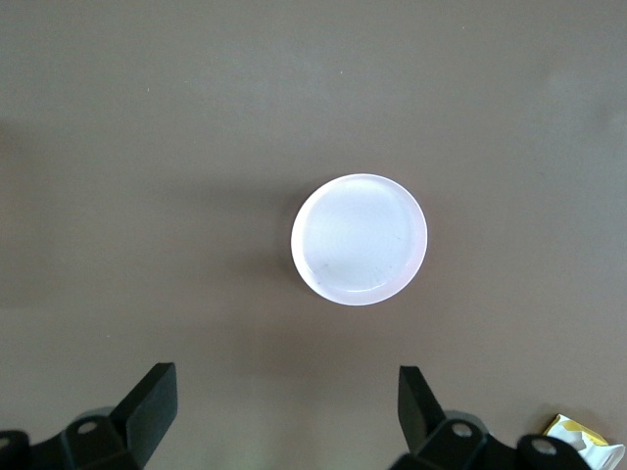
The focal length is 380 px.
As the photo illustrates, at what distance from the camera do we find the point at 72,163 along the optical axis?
1.590ft

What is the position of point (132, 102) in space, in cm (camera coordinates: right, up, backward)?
(-22.9, 16.8, -47.1)

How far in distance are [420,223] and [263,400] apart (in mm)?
363

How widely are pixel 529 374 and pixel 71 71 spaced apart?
78.2cm

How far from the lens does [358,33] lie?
0.46m

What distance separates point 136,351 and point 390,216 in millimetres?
418

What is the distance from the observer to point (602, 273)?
565 mm

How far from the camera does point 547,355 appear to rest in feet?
1.96

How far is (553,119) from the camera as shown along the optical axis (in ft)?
1.65

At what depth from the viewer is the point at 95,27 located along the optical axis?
0.45m

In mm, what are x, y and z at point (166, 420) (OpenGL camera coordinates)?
(-56, -68, -139)

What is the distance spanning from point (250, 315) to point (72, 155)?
31.7 centimetres

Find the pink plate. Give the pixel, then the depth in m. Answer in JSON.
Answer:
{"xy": [360, 239], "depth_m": 0.528}

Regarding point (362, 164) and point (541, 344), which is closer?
point (362, 164)

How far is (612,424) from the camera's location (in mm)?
636

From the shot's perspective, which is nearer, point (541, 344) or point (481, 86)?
point (481, 86)

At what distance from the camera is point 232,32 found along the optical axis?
457 mm

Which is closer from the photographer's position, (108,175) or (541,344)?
(108,175)
